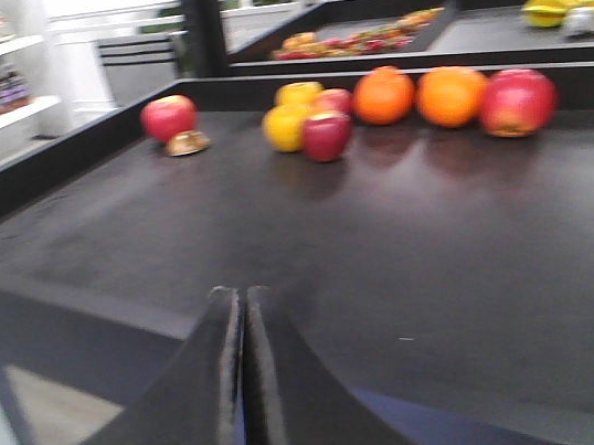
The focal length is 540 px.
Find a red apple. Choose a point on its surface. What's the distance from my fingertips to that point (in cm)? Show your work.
Where the fingertips would meet: at (241, 329), depth ≈ 12.0 cm
Red apple: at (520, 98), depth ≈ 75.5 cm
Ahead = object depth − fingertip depth = 75.5 − 12.0 = 63.5 cm
Right of the fingertips ≈ 38.4 cm
Down from the fingertips ≈ -16.1 cm
Total distance = √(ahead² + right² + down²) = √(63.5² + 38.4² + (-16.1)²) = 75.9 cm
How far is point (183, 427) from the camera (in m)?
0.067
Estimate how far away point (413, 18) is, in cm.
153.2
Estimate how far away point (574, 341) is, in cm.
43.9
